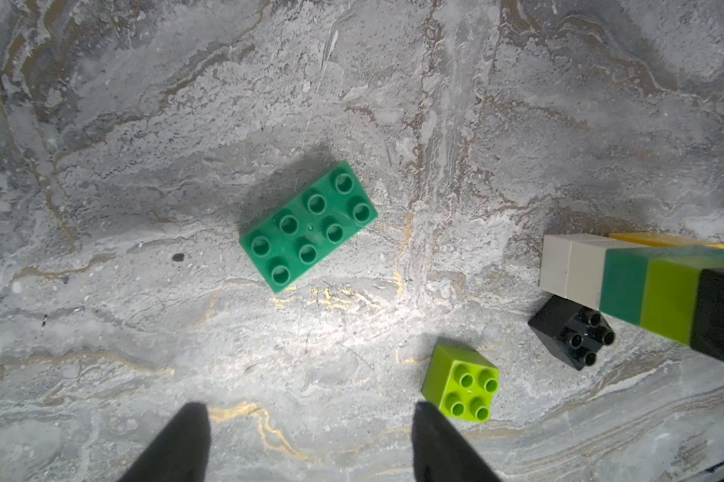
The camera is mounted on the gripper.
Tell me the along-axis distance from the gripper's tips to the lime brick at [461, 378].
About 0.077 m, forward only.
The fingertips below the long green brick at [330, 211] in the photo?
Yes.
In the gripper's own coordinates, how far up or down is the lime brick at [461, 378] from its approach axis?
The gripper should go 0.070 m down.
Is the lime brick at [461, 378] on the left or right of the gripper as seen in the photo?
From what I can see, right.
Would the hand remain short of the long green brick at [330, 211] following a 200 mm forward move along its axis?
No.
